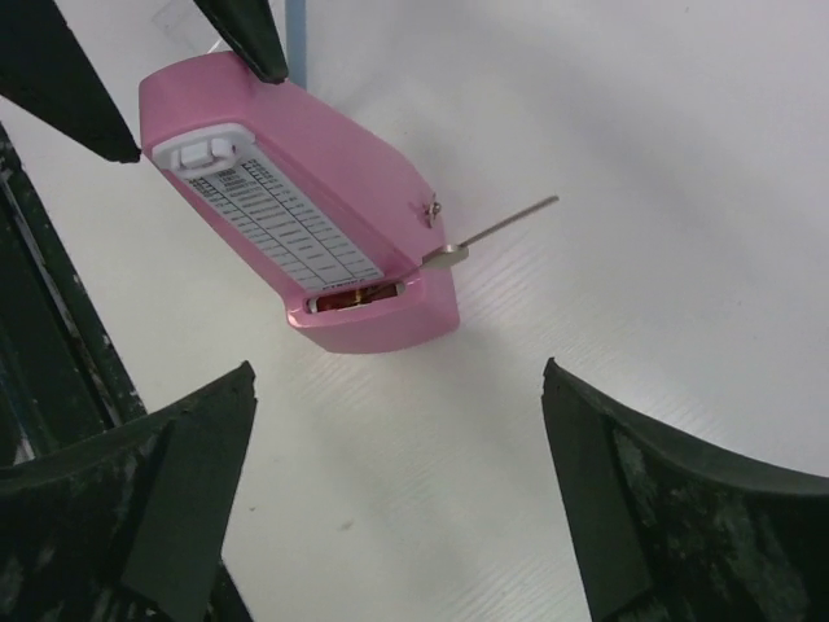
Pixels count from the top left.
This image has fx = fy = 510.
Say how far the tool tip is from the pink metronome. Measure in millimeters. Roughly is fine. Answer in a sentence.
Answer: It's 87 mm.
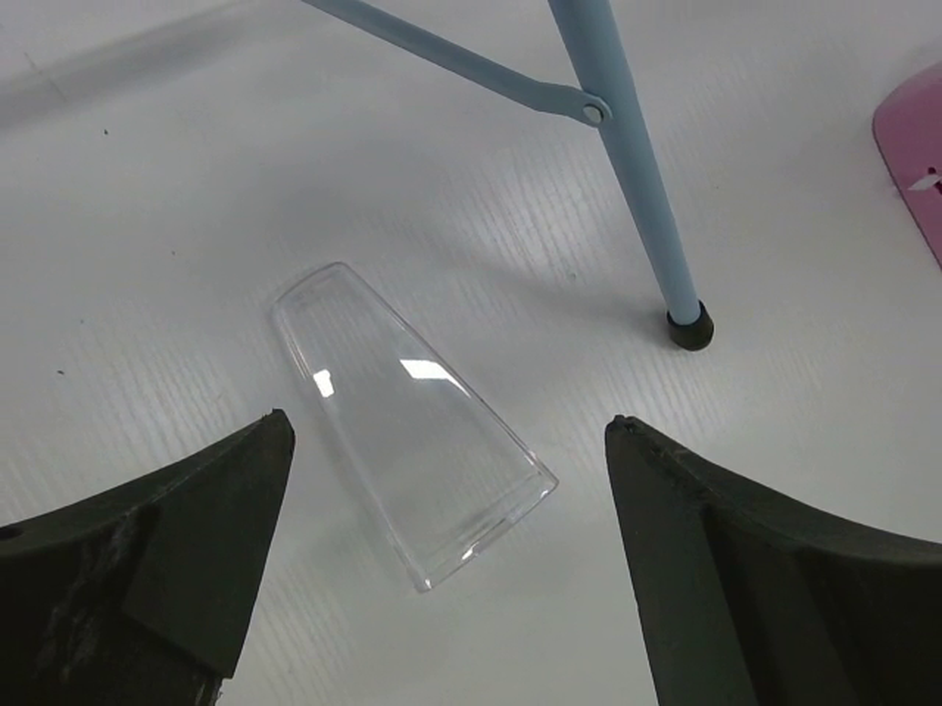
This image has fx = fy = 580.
Say how far the tool tip is from the stand leg. Measure in millimeters. Roughly is fine. Answer in a sentence.
Answer: It's 107 mm.
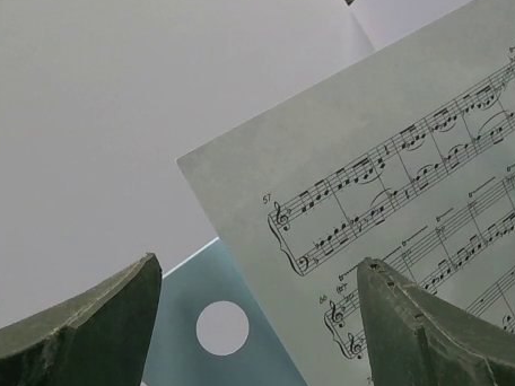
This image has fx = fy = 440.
Say how far the tool tip is from the page. Measure in millimeters. Roughly is fine. Answer in a sentence.
Answer: It's 119 mm.
